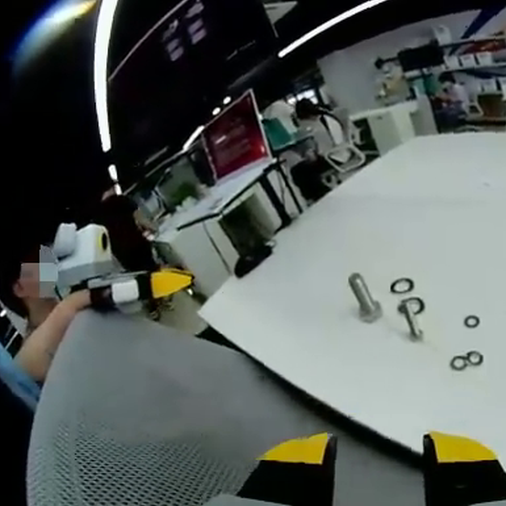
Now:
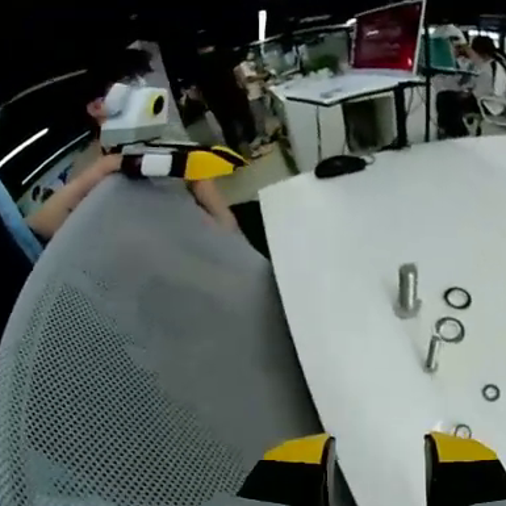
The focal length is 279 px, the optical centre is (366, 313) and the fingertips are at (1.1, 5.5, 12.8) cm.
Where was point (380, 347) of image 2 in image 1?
[369, 347]
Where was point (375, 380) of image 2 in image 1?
[381, 369]
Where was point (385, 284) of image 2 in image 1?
[343, 308]
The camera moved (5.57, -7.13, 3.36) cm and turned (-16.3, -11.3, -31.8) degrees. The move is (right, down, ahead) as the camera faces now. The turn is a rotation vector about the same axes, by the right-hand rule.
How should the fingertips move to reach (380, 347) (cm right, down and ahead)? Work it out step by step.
Match in image 1: (369, 347)
Lens distortion: small
Without the rotation = (369, 347) rotated by (16.3, 11.3, 31.8) degrees = (426, 283)
Parallax in y = 283 - 347 = -64 px
Pixels from centre = 283 - 313 = -30 px
Depth = (focal length * move down - pixels from centre * move ahead) / parallax = (279 * (-7.13) - (-30) * 3.36) / (-64) = (-1989.27 - (-100.8)) / (-64) = -1888.47 / (-64) = 29.5 cm
Right of the camera = (x - centre x) * depth / focal length = (380 - 366) * 29.5 / 279 = 1.5 cm
Down from the camera = (y - centre y) * depth / focal length = (347 - 313) * 29.5 / 279 = 3.6 cm
Offset = (right, down, depth) - fingertips = (1.5, 3.6, 29.5) - (1.1, 5.5, 12.8) = (0.4, -1.9, 16.7) cm
Between the fingers? no
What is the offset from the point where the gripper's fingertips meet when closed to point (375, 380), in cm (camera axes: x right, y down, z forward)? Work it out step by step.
Match in image 1: (381, 369)
Lens distortion: small
Without the rotation = (381, 369) rotated by (16.3, 11.3, 31.8) degrees = (424, 308)
Parallax in y = 308 - 380 = -72 px
Pixels from centre = 308 - 313 = -5 px
Depth = (focal length * move down - pixels from centre * move ahead) / parallax = (279 * (-7.13) - (-5) * 3.36) / (-72) = (-1989.27 - (-16.8)) / (-72) = -1972.47 / (-72) = 27.4 cm
Right of the camera: about 0.9 cm
Down from the camera: about 6.8 cm
Offset = (right, down, depth) - fingertips = (0.9, 6.8, 27.4) - (1.1, 5.5, 12.8) = (-0.2, 1.3, 14.6) cm
Between the fingers? no
